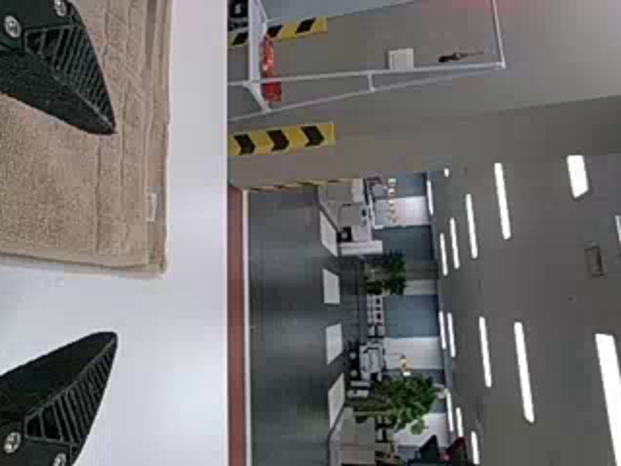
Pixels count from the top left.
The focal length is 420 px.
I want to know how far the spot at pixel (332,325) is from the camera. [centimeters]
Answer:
Looks like 734.1 cm.
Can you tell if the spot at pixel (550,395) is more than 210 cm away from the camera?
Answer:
Yes
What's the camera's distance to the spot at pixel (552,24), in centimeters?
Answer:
About 204.7 cm from the camera.
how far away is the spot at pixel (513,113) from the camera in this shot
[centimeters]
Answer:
Around 205.2 cm.
